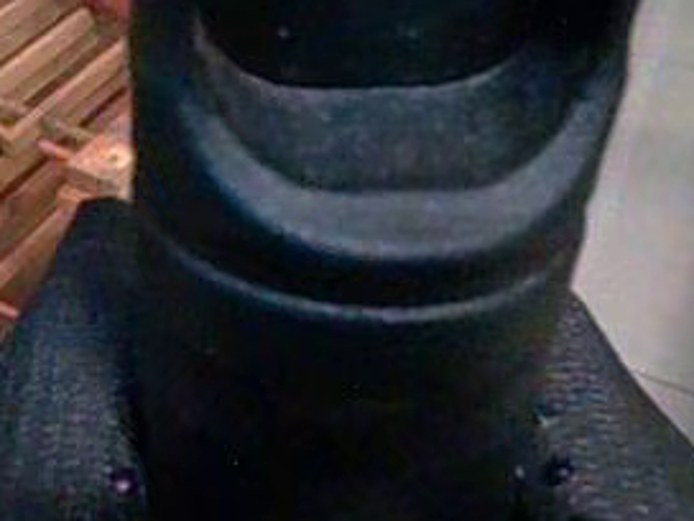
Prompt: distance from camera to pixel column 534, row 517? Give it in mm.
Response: 65 millimeters.

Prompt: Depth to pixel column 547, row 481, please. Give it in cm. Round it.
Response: 7 centimeters.

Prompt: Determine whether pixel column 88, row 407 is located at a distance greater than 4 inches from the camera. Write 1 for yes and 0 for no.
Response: 0

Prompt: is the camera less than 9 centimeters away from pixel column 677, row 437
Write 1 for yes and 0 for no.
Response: 1

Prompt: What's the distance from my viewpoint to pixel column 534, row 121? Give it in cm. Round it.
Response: 6 centimeters.

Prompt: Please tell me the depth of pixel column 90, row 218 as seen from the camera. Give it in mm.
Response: 84 millimeters.

